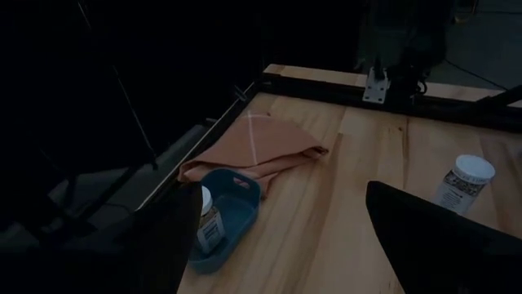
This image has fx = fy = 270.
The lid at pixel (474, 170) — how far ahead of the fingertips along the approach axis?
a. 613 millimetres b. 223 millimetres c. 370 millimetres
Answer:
b. 223 millimetres
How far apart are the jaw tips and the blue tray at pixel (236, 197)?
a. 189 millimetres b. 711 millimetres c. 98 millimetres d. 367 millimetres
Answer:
d. 367 millimetres
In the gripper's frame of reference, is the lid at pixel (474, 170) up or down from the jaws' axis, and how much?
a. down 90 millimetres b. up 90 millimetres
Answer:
a. down 90 millimetres
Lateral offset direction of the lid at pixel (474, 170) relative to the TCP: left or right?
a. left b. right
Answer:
b. right
